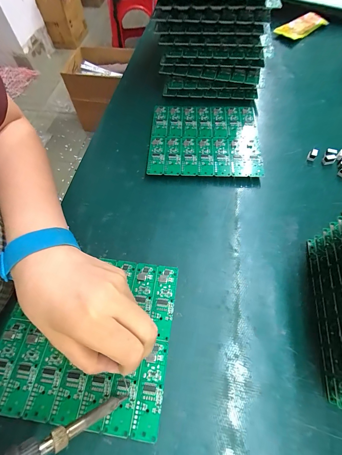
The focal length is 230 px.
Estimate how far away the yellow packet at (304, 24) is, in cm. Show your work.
Opposite edges: (278, 35), (320, 15)
Actual size: about 9.9 cm
Apparent size = sqrt((320 - 278)^2 + (35 - 15)^2) = 47 px
Distance = focal length * actual size / apparent size = 230 * 9.9 / 47 = 48.4 cm
